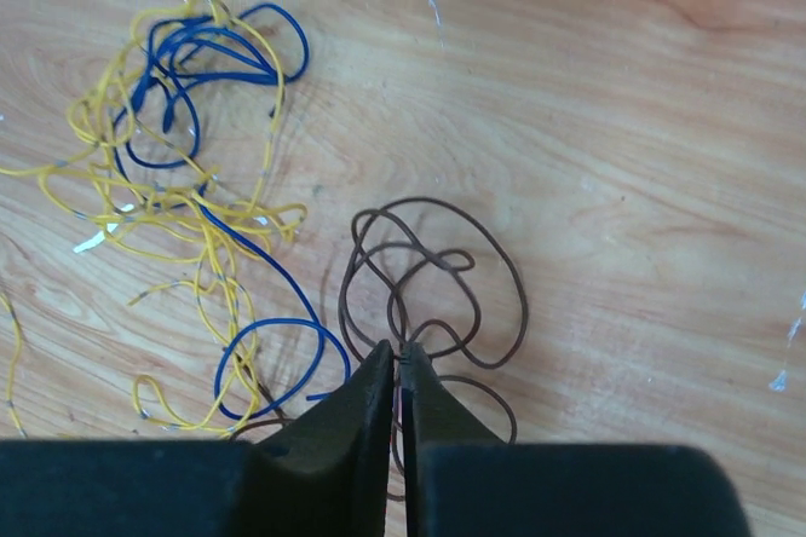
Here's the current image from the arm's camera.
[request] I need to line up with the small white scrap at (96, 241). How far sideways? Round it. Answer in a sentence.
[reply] Taken left-right from the claw, the small white scrap at (96, 241) is located 13 centimeters to the left.
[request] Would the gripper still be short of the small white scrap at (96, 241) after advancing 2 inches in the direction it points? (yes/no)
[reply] Yes
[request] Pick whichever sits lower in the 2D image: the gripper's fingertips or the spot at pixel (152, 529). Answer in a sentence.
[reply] In the 2D image, the spot at pixel (152, 529) appears lower than the gripper's fingertips.
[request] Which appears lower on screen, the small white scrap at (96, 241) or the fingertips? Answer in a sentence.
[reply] The fingertips are lower in the image.
